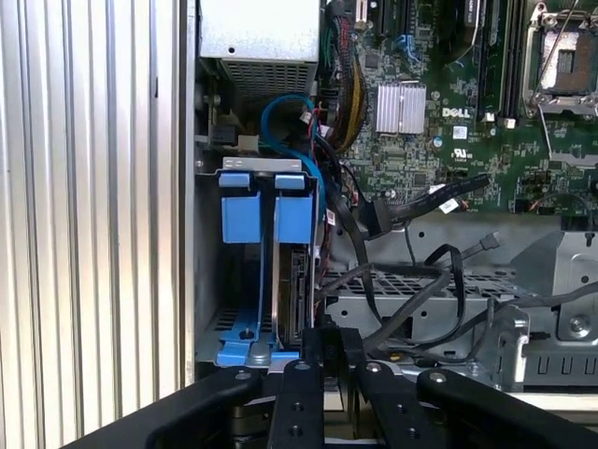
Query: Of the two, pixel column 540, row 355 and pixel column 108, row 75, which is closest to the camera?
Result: pixel column 540, row 355
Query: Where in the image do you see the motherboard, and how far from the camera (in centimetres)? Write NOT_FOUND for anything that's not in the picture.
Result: column 439, row 159, 34.4 cm
